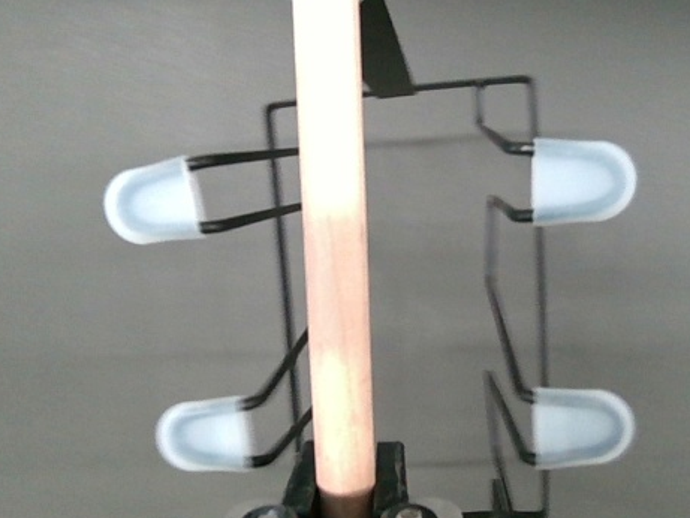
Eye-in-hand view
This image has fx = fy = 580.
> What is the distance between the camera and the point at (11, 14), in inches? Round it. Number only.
16
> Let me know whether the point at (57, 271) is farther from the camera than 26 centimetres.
Yes.
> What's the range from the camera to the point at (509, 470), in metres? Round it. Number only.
0.44
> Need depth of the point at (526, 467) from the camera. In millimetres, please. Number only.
436
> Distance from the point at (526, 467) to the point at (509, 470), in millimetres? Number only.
13
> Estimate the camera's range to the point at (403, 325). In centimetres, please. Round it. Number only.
42
